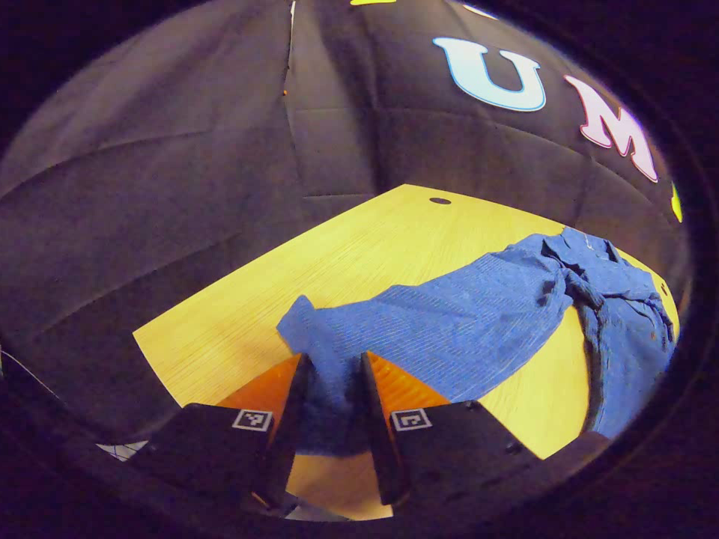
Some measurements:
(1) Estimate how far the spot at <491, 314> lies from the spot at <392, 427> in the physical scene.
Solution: Roughly 7.0 in.
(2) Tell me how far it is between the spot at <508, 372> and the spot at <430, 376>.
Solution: Roughly 2.7 in.
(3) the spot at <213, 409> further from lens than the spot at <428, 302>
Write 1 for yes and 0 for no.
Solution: 0
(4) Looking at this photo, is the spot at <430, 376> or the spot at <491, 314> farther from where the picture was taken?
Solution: The spot at <491, 314>.
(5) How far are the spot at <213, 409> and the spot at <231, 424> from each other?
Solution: Roughly 0.5 in.
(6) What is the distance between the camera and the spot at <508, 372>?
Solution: Roughly 5.8 in.
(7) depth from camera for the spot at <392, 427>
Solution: Roughly 2.7 in.
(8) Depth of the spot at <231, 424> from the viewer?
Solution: Roughly 2.3 in.
